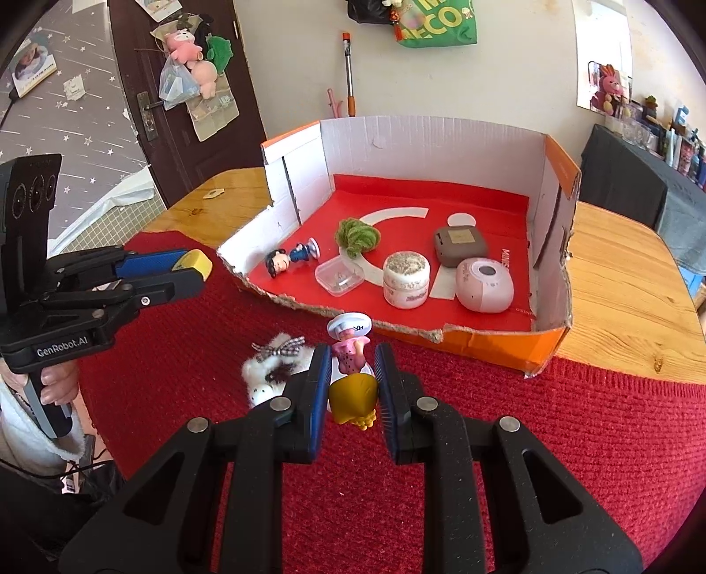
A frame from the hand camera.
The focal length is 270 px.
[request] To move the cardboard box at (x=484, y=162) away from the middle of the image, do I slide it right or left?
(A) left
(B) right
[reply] (B)
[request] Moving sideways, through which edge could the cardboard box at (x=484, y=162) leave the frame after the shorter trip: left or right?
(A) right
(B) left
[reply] (A)
